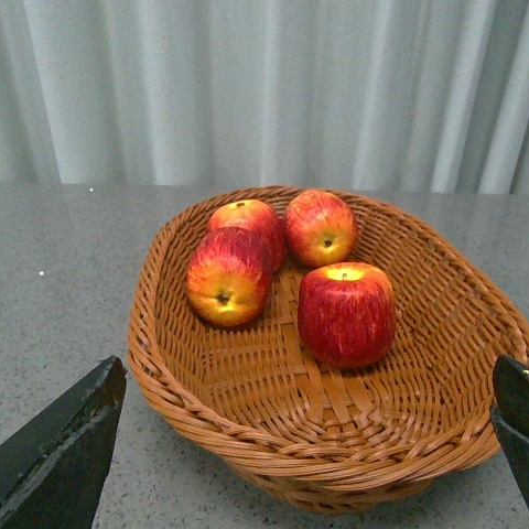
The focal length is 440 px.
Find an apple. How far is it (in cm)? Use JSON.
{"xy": [346, 316], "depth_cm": 26.8}
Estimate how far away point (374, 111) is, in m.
0.612
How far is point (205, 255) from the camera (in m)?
0.316
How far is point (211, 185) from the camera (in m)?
0.702
